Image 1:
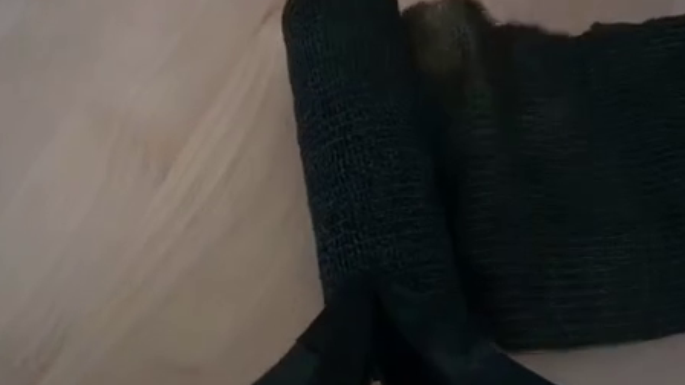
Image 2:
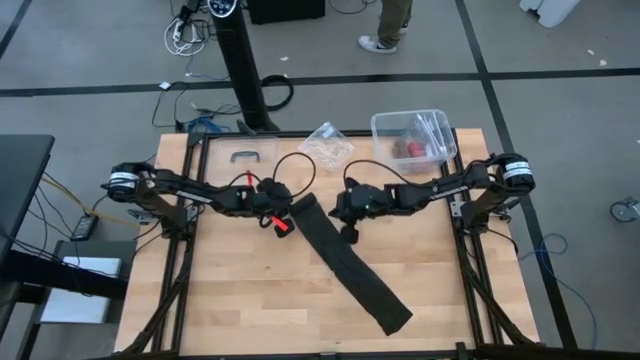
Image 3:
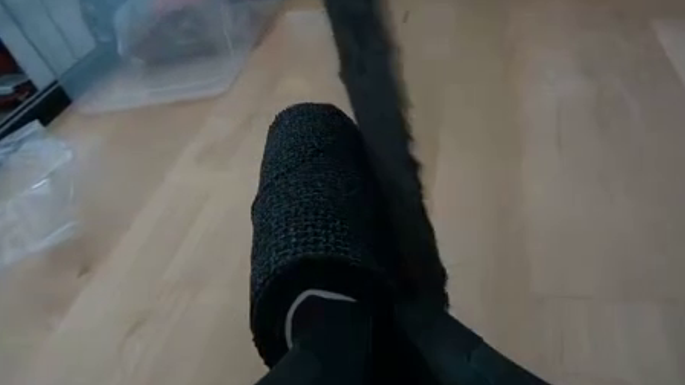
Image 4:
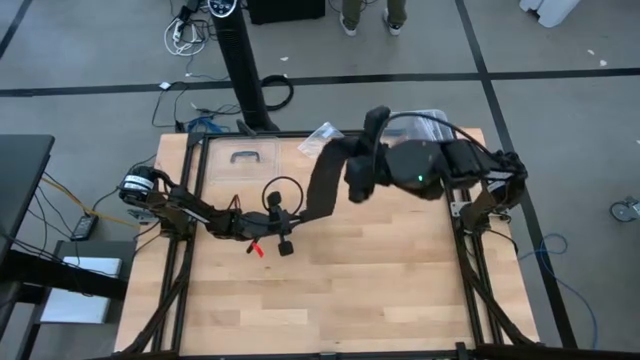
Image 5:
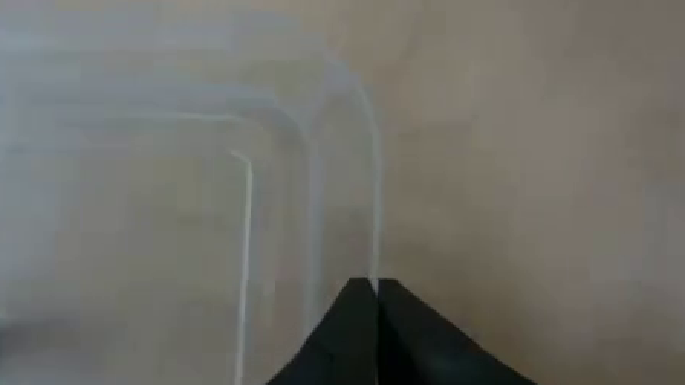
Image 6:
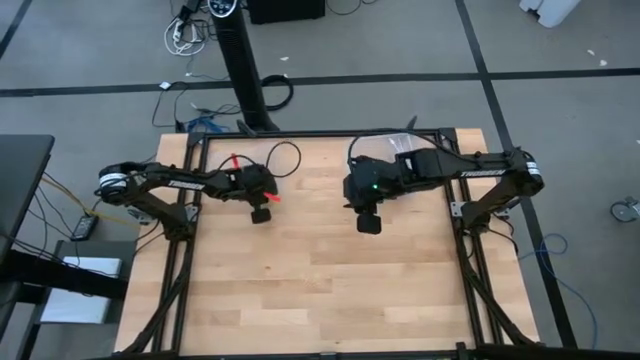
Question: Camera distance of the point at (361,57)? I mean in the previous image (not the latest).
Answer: Depth: 126 millimeters.

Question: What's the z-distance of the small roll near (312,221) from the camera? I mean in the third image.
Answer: 105 millimeters or so.

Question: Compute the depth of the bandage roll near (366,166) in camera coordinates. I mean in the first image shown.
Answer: Roughly 123 millimeters.

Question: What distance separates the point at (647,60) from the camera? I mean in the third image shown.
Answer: It's about 310 millimeters away.

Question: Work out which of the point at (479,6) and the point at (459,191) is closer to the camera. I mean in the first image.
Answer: The point at (459,191) is in front.

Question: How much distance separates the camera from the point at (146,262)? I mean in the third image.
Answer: 262 millimeters from the camera.

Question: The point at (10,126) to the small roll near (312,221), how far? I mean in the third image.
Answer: Around 405 millimeters.

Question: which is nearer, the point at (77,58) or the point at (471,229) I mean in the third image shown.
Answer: It's the point at (471,229).

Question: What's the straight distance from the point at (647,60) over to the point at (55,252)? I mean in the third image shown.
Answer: I'd say 375 millimeters.

